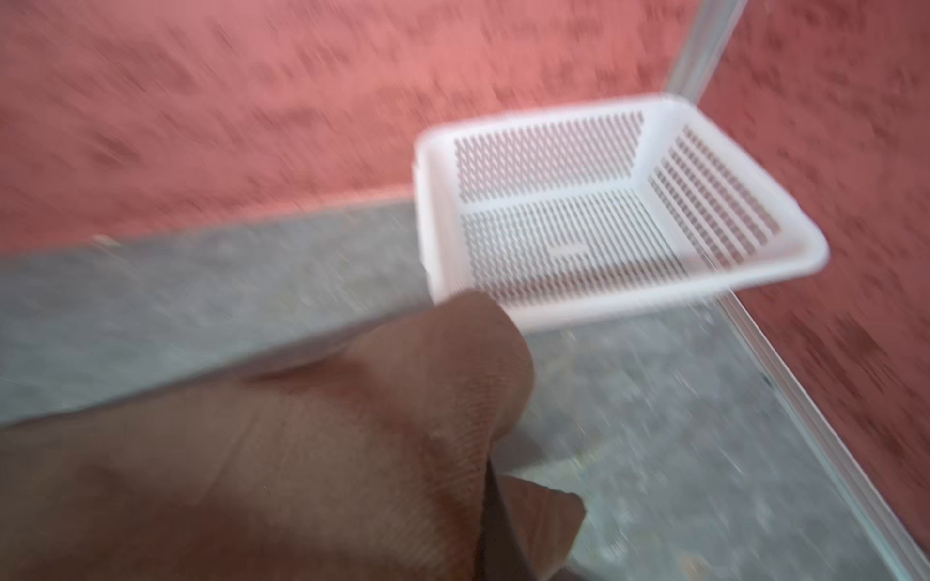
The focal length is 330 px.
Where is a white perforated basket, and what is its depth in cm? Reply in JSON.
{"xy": [503, 120], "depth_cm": 41.0}
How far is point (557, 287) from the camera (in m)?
0.398
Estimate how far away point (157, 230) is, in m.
0.502
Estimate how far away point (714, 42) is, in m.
0.401
